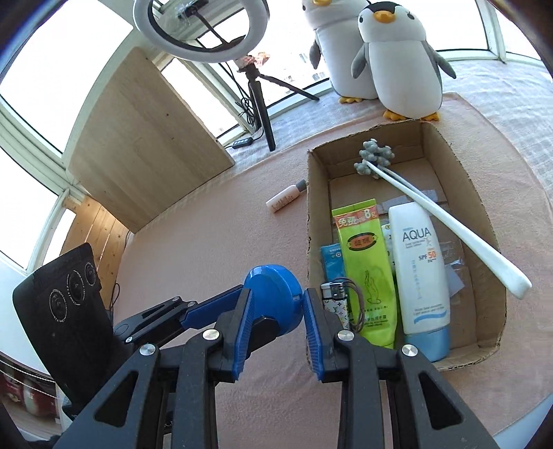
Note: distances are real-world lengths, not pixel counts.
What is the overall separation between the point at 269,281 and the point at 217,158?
0.438m

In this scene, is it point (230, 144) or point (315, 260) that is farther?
point (230, 144)

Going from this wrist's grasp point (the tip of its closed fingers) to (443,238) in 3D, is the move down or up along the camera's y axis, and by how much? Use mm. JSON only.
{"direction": "up", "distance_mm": 38}

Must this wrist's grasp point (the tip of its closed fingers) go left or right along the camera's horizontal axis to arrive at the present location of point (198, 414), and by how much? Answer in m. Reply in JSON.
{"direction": "left", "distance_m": 0.023}

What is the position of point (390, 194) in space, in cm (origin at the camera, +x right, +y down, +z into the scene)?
(14.2, -5.7, 23.7)

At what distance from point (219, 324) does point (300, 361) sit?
16.8 cm

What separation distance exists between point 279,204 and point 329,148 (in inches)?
4.55

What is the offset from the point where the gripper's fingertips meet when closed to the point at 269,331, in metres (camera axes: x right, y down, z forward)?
(-0.006, 0.018, -0.010)

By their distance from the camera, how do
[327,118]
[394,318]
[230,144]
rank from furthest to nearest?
[230,144] > [327,118] > [394,318]

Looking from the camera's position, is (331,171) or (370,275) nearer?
(370,275)

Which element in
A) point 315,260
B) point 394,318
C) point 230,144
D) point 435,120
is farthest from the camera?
point 230,144

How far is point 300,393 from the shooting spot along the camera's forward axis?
19.2 centimetres

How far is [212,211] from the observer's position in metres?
0.446

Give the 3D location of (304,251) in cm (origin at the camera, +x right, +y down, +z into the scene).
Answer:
(3.5, 1.5, 27.8)

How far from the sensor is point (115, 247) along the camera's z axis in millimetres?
703

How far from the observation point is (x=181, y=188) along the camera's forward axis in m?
0.550

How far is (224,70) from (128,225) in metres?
0.646

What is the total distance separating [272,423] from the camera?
0.186 meters

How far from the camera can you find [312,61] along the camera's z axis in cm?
34.9

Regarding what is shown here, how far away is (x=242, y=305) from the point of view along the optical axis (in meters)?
0.101

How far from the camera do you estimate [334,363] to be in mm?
66

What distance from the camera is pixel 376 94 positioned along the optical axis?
1.072ft

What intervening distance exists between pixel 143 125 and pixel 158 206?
0.915 feet

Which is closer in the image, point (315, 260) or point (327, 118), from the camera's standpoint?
point (315, 260)

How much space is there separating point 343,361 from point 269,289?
0.231ft

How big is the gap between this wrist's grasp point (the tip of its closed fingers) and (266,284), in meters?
0.012

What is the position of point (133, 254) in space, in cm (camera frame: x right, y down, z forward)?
(-51.2, 5.2, 63.7)
